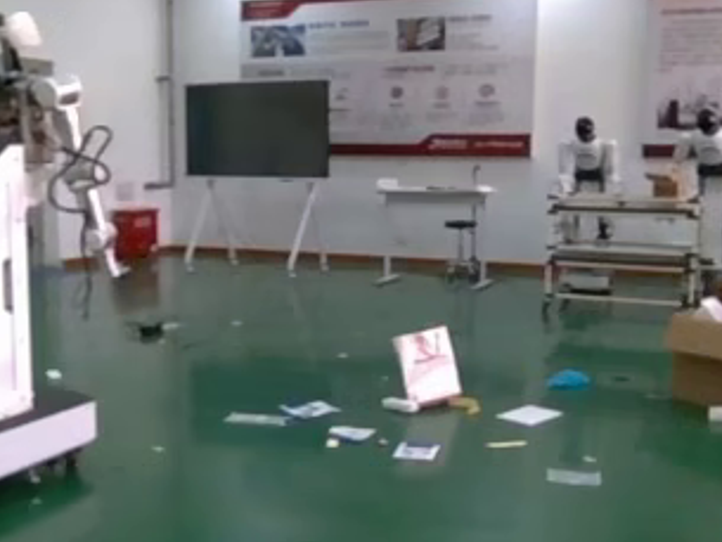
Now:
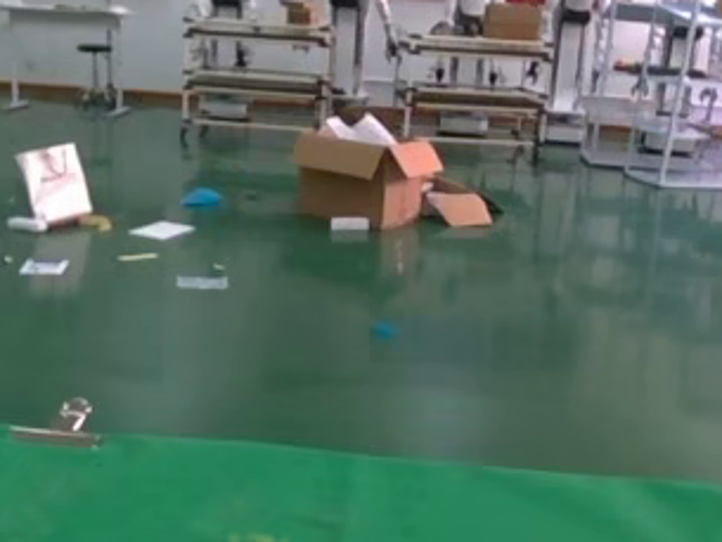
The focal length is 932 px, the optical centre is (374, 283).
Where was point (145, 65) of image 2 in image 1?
[507, 238]
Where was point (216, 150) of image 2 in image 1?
[577, 323]
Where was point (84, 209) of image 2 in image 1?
[453, 391]
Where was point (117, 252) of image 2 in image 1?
[486, 437]
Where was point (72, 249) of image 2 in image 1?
[441, 432]
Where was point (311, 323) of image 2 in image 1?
[694, 531]
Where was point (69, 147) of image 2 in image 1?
[442, 330]
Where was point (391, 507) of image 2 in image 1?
out of view
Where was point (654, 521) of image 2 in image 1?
out of view
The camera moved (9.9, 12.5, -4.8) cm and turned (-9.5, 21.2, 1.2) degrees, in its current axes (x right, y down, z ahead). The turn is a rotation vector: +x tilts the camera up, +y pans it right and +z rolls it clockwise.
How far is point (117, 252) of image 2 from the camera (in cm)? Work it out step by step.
In image 1: (486, 437)
Lens distortion: small
Without the rotation = (486, 437) rotated by (9.5, -21.2, -1.2) degrees = (137, 282)
Parallax in y = 282 - 252 = 30 px
Pixels from centre = 282 - 283 = -1 px
Depth = (focal length × move down - pixels from centre × move ahead) / parallax = (932 × 12.5 - (-1) × (-4.8)) / 30 = (11650 - 4.8) / 30 = 11645.2 / 30 = 388.2 cm
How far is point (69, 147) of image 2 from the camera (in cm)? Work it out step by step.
In image 1: (442, 330)
Lens distortion: small
Without the rotation = (442, 330) rotated by (9.5, -21.2, -1.2) degrees = (86, 174)
Parallax in y = 174 - 147 = 27 px
Pixels from centre = 174 - 283 = -109 px
Depth = (focal length × move down - pixels from centre × move ahead) / parallax = (932 × 12.5 - (-109) × (-4.8)) / 27 = (11650 - 523.2) / 27 = 11126.8 / 27 = 412.1 cm
